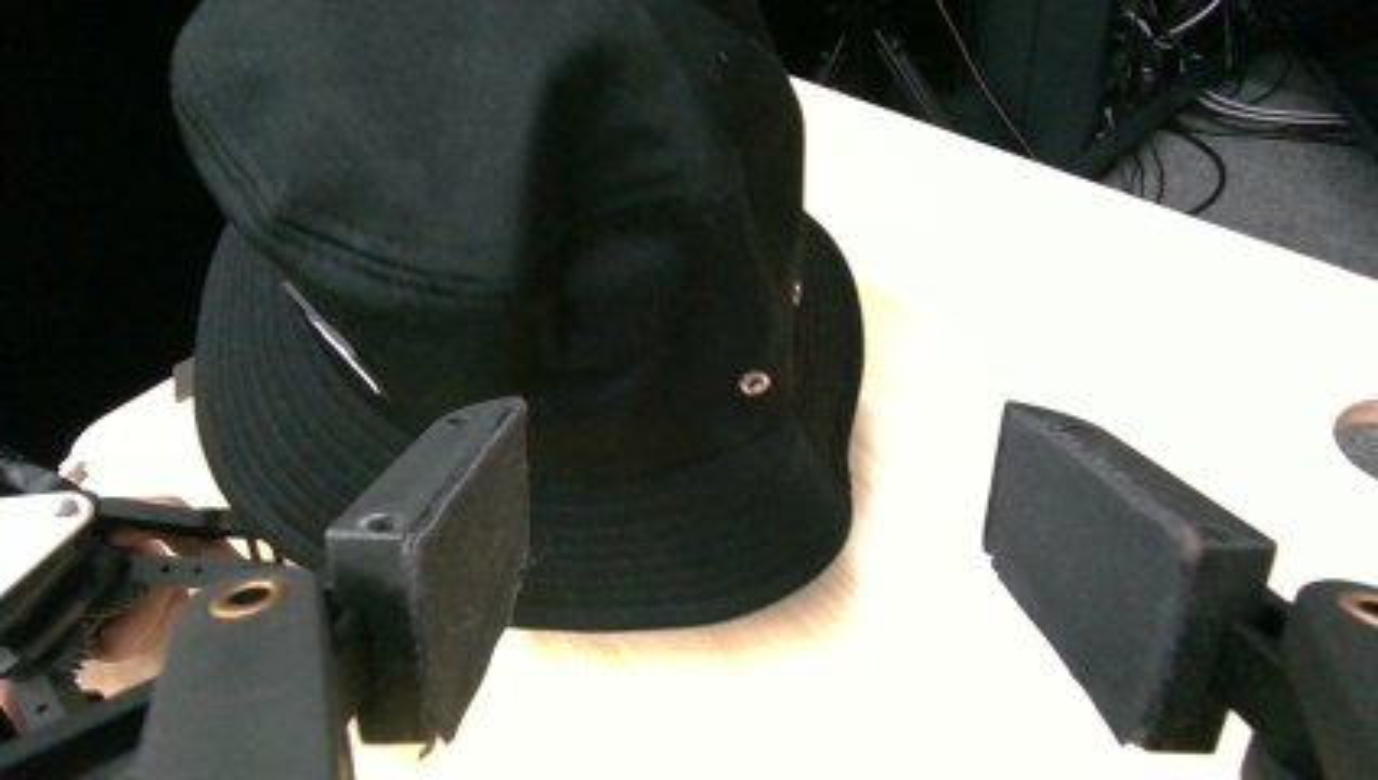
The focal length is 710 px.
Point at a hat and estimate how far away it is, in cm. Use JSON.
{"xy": [505, 170], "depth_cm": 15.1}
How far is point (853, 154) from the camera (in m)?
0.488
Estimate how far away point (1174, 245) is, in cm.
36.7
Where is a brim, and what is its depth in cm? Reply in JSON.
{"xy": [677, 547], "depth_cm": 23.6}
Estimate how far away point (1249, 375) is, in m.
0.309
